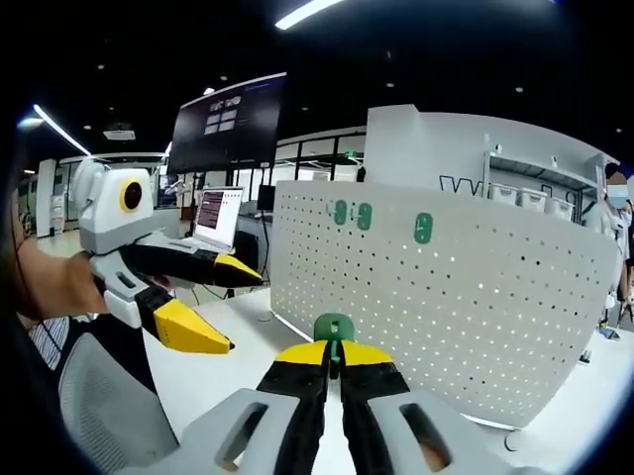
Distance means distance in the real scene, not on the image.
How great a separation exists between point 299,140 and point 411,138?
9.292 feet

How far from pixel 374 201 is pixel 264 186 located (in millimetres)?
2669

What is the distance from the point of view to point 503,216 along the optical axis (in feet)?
0.660

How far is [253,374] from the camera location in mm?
334

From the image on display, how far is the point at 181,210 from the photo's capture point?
3824 mm

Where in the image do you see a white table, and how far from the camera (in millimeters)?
(223, 361), 347 millimeters

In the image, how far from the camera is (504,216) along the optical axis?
20.0 centimetres

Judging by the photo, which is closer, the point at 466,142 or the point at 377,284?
the point at 377,284

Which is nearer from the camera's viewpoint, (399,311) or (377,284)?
(399,311)

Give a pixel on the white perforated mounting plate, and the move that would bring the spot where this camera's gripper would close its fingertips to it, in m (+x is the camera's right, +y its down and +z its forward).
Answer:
(466, 307), offset (0.184, 0.037, 0.116)

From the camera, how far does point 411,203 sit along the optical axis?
0.948 ft

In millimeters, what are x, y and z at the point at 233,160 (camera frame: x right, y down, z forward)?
(-323, -276, 611)

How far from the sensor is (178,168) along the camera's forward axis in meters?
0.686

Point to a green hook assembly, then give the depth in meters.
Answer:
[334, 328], 0.120 meters

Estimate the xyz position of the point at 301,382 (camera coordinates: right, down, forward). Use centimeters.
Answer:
(-1.0, 5.1, 6.3)

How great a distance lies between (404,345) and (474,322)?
127 millimetres

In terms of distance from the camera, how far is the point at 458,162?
85.94 inches

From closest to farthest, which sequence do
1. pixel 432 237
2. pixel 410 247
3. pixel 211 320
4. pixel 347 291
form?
pixel 432 237 → pixel 410 247 → pixel 347 291 → pixel 211 320

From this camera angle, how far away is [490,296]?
218 mm

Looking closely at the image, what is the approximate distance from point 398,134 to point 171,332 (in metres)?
3.118
